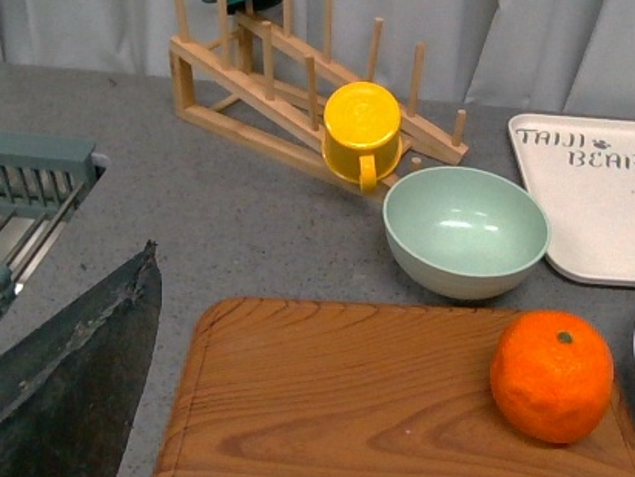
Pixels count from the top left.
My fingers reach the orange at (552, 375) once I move 0.106 metres right, 0.222 metres down and 0.170 metres forward.
